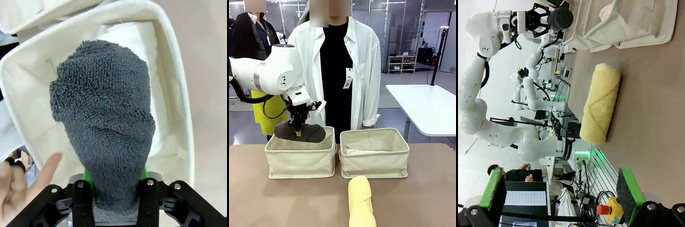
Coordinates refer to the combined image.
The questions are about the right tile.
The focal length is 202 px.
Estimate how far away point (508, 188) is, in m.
1.420
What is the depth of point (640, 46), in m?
0.453
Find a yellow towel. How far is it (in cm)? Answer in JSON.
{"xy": [601, 102], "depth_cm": 54.5}
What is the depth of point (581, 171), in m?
1.144
